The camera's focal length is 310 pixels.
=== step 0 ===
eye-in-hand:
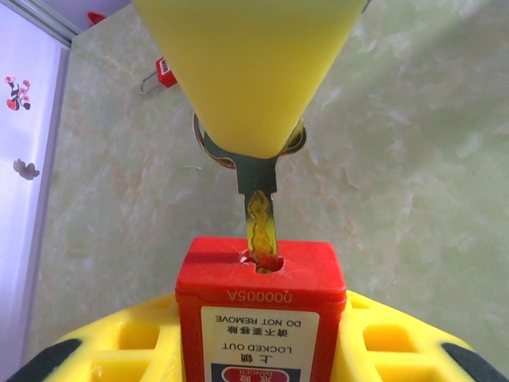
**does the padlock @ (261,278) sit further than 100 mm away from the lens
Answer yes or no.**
no

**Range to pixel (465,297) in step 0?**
239 mm

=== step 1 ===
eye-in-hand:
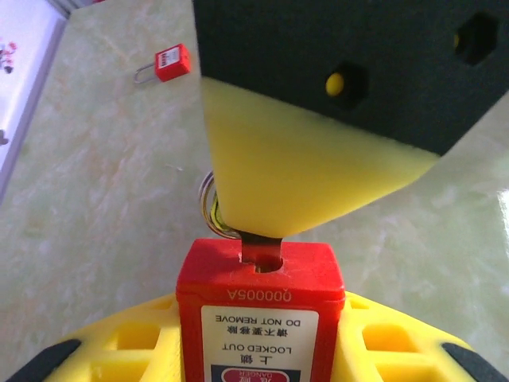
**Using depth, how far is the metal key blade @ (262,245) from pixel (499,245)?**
265 mm

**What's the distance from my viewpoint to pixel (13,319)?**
387 mm

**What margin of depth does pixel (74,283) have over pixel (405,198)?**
89 mm

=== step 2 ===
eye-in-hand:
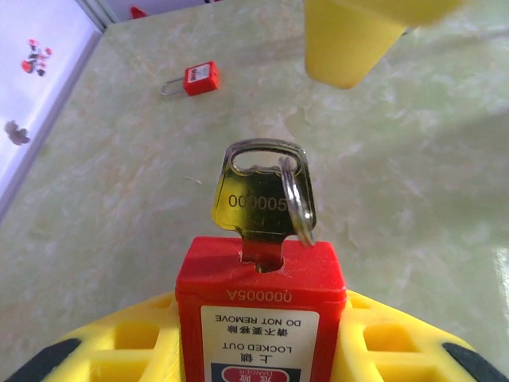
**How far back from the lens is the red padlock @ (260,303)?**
69 mm

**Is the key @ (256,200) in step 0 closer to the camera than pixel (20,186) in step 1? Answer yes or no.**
yes

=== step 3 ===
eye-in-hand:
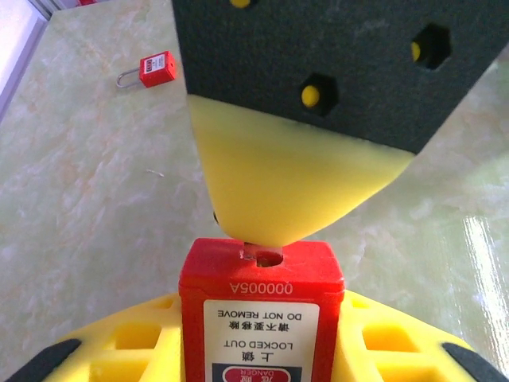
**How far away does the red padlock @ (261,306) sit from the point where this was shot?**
71 mm

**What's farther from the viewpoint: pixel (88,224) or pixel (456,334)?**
pixel (88,224)

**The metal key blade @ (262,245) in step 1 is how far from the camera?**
75 mm

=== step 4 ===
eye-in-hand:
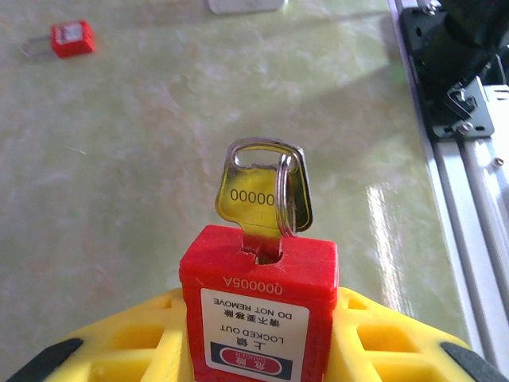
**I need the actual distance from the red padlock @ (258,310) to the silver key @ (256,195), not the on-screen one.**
27 mm

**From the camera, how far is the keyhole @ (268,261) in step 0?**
77 mm

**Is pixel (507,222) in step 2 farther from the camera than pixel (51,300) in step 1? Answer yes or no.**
no

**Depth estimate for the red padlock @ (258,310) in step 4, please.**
74 mm

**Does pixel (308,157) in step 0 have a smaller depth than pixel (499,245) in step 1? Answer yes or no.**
no

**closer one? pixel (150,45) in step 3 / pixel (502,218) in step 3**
pixel (502,218) in step 3

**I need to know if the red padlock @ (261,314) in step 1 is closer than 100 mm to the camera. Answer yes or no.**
yes

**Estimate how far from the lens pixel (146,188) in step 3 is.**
374 mm

